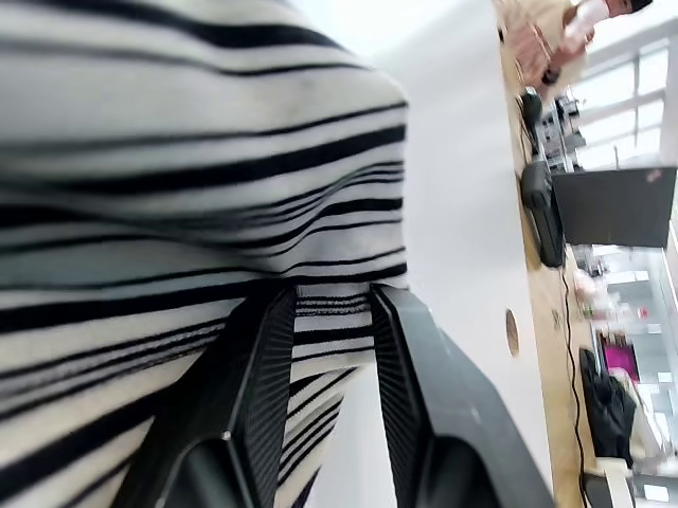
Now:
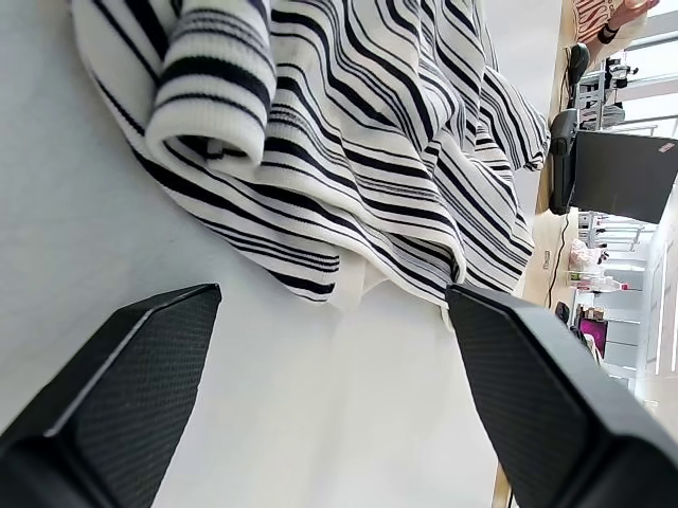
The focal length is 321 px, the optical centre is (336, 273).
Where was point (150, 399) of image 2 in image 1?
on the gripper
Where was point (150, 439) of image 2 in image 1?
on the gripper
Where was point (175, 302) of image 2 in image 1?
on the gripper
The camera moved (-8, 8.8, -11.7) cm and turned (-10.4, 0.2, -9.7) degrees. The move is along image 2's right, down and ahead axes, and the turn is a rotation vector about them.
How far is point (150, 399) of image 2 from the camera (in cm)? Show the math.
Match in image 1: it moves with the camera, so can't triangulate
Depth by eye ≈ 6.8 cm
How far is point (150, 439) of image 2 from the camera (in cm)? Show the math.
Match in image 1: it moves with the camera, so can't triangulate
Depth by eye ≈ 6.7 cm
